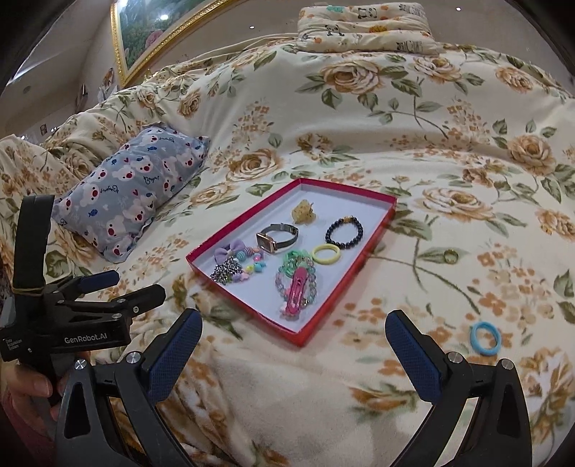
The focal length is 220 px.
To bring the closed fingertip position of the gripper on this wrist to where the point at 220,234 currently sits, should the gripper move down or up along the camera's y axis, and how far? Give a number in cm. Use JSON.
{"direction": "up", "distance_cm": 5.5}

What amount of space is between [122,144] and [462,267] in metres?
1.027

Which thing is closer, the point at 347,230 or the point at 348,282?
the point at 348,282

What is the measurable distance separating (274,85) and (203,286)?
59.3cm

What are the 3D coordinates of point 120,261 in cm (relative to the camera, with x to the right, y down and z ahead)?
(-44.7, 4.0, 45.0)

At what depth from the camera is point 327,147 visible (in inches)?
22.54

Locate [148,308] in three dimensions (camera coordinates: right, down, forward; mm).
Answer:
(-114, 50, 144)

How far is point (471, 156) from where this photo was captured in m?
0.404

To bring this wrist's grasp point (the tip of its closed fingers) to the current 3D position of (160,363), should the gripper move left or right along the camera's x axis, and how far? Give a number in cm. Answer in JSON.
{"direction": "left", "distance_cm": 5.2}

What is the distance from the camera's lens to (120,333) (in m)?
0.098

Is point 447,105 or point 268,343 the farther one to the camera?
point 447,105

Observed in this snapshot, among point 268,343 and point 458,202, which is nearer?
point 268,343

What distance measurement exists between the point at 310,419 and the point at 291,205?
1.187 ft

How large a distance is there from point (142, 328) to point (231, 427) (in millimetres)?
203

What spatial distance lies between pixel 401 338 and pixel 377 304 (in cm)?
13.4

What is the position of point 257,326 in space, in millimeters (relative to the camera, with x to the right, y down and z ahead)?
(-38, 89, 234)

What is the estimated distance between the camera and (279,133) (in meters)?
0.589

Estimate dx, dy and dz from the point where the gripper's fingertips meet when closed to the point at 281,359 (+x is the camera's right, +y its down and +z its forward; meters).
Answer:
(-0.011, 0.072, 0.063)

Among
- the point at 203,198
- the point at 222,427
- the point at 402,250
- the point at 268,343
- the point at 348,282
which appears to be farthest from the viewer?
the point at 203,198

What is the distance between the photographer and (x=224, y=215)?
1.565 feet

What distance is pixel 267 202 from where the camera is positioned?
0.406m

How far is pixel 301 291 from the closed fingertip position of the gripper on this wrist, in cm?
11.3

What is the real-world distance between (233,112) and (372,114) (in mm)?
439

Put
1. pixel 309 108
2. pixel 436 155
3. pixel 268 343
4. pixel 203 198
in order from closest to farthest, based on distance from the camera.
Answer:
pixel 268 343
pixel 436 155
pixel 309 108
pixel 203 198

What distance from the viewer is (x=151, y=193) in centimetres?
56.4

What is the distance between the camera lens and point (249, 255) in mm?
321

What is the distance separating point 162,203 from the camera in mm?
642
